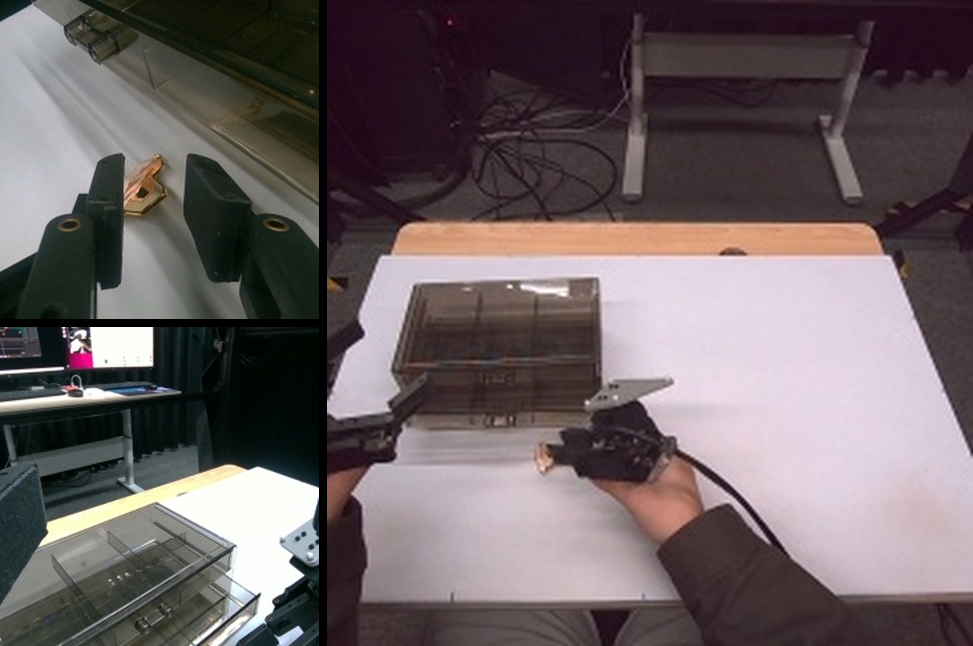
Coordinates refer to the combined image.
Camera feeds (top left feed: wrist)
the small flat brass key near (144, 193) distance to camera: 14 cm
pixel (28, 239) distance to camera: 14 cm
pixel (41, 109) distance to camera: 20 cm
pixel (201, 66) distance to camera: 8 cm
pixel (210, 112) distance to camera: 10 cm
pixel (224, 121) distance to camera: 10 cm
